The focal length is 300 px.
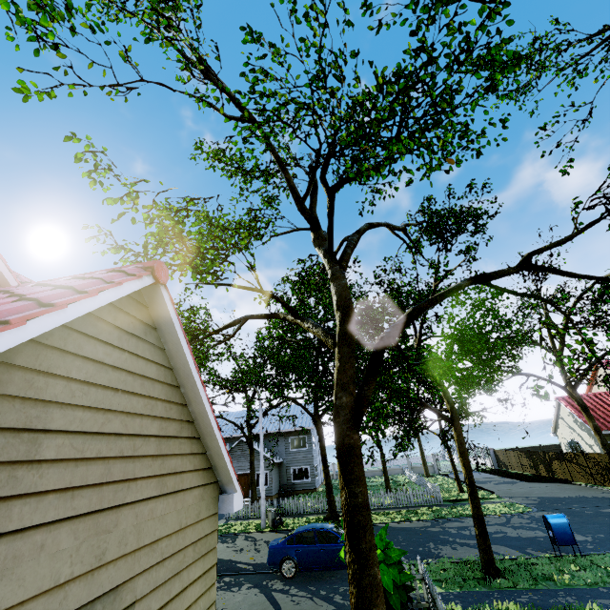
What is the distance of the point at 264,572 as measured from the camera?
12219 mm

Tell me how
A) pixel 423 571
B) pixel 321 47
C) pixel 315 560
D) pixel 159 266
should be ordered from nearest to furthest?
1. pixel 159 266
2. pixel 321 47
3. pixel 423 571
4. pixel 315 560

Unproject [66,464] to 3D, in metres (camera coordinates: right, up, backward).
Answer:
(-2.31, -1.54, -2.95)

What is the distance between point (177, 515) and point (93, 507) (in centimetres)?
168

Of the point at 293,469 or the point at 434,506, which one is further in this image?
the point at 293,469

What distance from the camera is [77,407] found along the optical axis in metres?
3.17

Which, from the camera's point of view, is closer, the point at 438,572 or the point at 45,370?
the point at 45,370

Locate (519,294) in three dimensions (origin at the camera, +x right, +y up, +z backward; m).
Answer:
(3.91, 0.20, -5.55)

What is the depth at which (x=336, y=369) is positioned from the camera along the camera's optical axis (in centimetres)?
529

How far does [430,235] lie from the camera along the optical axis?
41.9ft

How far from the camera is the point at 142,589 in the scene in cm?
361

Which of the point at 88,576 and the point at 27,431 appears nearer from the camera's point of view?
the point at 27,431

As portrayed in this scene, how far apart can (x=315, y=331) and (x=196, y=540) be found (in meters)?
4.05

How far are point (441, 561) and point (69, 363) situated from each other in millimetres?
14457

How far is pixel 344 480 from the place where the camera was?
4.58 metres

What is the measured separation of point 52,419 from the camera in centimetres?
288

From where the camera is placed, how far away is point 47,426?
2812 mm

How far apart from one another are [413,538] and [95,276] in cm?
1779

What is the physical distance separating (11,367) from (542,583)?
1390 centimetres

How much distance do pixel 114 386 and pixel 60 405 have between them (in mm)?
704

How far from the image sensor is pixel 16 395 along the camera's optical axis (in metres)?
2.60

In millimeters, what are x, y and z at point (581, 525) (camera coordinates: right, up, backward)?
(12780, -10185, -14078)

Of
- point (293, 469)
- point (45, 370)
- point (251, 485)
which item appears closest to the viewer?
point (45, 370)
